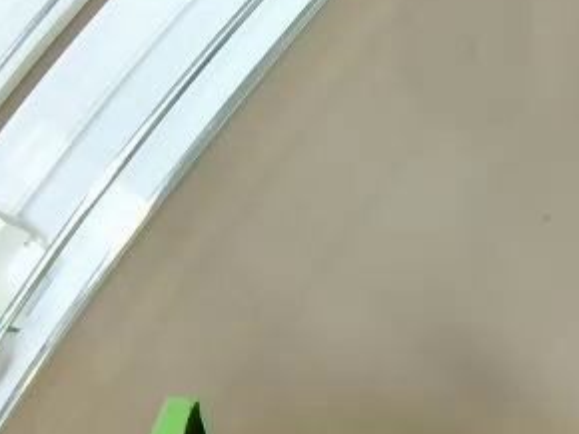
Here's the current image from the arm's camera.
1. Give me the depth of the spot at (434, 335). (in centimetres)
Approx. 25.2 cm.
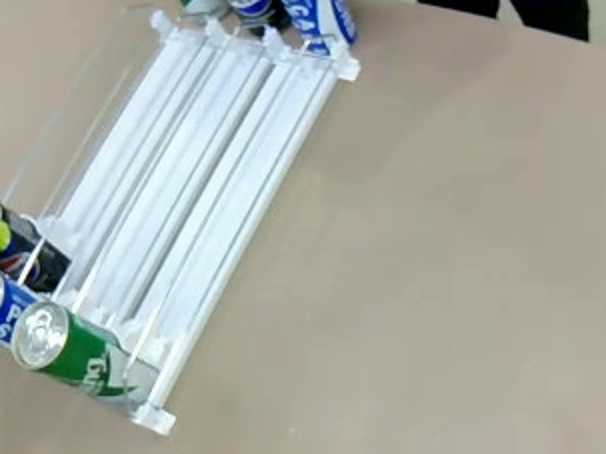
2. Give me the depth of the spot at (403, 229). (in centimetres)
Approx. 59.5 cm.
